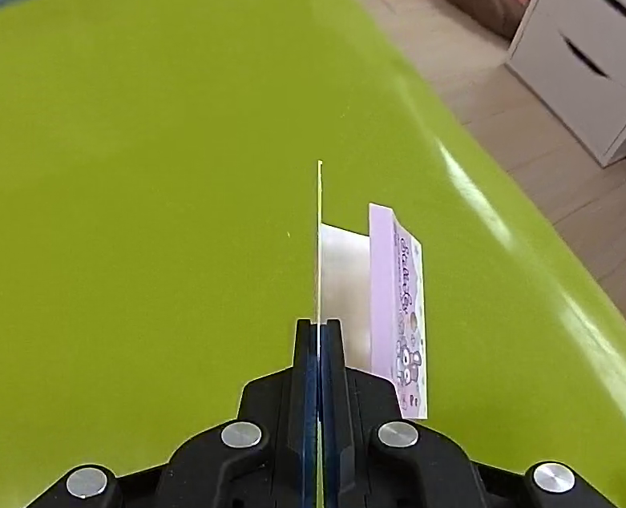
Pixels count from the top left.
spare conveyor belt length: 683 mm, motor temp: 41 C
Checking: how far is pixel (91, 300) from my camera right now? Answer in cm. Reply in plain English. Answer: The camera depth at pixel (91, 300) is 23.5 cm.
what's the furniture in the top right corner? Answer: It's a white drawer unit standing on the floor.
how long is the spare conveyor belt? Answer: 683 mm
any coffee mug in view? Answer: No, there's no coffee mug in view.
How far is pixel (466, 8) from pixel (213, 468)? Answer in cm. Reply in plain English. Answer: The distance of pixel (466, 8) from pixel (213, 468) is about 133.7 cm.
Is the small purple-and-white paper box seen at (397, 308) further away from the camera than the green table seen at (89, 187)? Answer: no
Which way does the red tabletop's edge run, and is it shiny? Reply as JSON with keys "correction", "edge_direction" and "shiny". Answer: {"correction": "the tabletop is green, not red", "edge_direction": "diagonally, from upper middle down to the right", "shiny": true}
